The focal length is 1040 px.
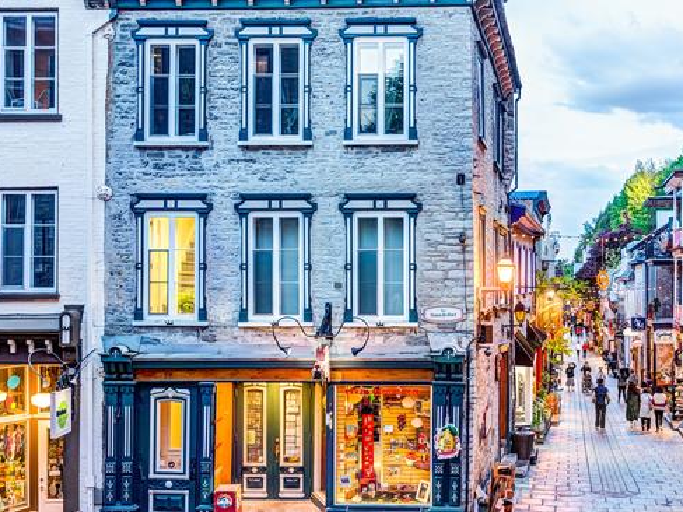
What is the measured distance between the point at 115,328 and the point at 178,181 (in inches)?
119

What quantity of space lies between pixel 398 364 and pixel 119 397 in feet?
17.1

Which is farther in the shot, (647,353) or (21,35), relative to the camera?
(647,353)

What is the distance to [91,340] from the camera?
19.8 meters

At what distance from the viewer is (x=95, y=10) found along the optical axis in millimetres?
19828

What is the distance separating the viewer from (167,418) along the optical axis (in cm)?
1970

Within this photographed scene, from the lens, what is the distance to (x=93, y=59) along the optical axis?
19830mm

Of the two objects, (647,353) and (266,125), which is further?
(647,353)

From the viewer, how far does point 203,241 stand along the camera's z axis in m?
19.6

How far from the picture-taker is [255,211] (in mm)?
19511

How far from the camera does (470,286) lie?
62.8ft

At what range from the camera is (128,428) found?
19.5 metres

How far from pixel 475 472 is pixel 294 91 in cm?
798

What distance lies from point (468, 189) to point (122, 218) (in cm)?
650

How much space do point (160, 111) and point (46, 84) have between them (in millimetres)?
2230

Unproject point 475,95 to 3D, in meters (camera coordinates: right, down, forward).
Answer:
(2.54, -3.04, 19.75)

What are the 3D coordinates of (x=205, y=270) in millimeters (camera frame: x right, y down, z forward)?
(-2546, 274, 19625)

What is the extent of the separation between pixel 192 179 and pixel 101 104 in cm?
224

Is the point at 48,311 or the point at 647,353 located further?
the point at 647,353

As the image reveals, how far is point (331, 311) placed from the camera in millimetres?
19271

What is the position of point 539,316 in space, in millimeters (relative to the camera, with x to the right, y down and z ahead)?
(7745, 2382, 40613)
